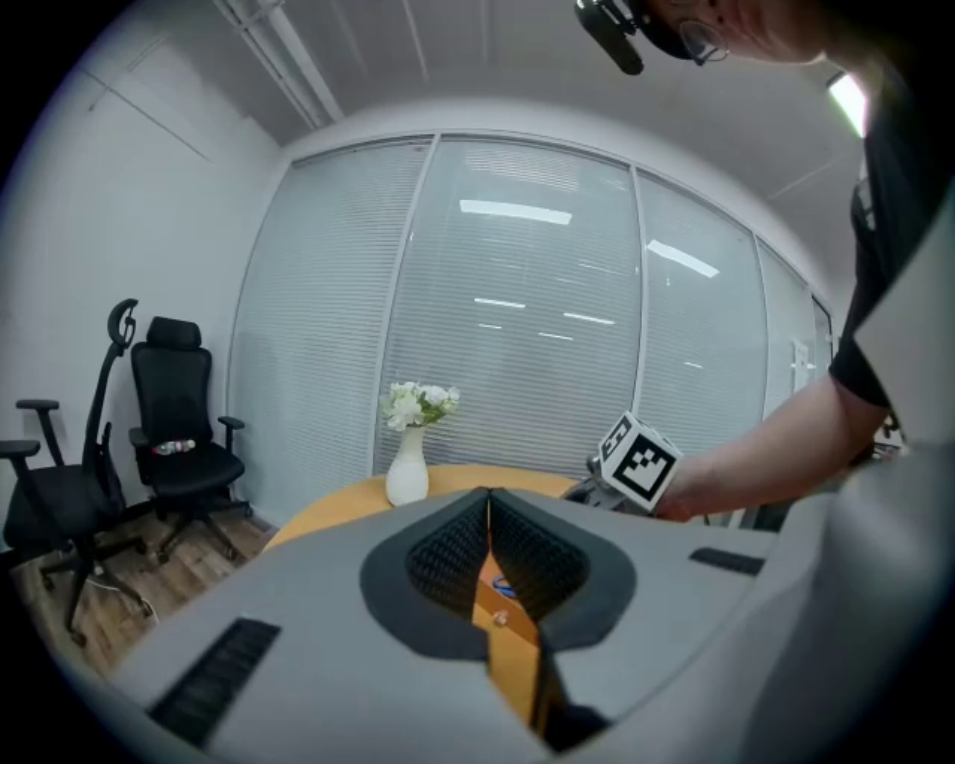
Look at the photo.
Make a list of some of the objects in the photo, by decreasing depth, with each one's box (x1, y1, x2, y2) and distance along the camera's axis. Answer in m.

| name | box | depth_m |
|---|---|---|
| white vase | [386, 427, 428, 506] | 0.477 |
| white flower bouquet | [382, 382, 460, 431] | 0.452 |

